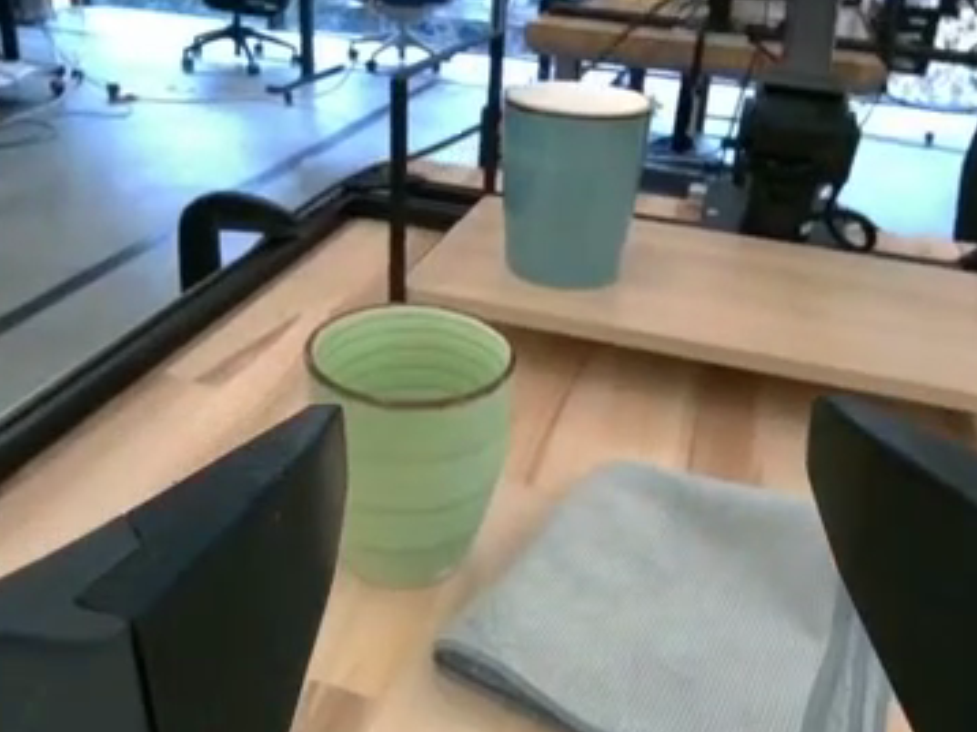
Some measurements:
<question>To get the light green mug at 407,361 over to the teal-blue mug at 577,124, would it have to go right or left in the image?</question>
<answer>Right.</answer>
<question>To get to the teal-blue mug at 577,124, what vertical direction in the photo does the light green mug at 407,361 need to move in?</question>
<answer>Up.</answer>
